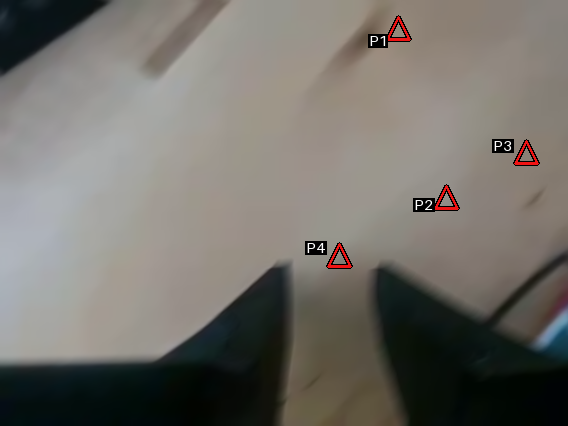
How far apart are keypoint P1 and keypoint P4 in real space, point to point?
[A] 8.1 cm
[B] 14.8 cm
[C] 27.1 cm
[A] 8.1 cm
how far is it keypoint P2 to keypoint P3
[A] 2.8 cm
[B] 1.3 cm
[A] 2.8 cm
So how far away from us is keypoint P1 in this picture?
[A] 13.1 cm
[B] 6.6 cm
[A] 13.1 cm
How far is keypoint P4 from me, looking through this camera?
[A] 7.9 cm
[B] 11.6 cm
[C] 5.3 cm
[B] 11.6 cm
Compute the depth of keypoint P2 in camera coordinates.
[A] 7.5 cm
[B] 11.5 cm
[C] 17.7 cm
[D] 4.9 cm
[B] 11.5 cm
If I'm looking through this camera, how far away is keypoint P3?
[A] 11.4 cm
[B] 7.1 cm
[A] 11.4 cm
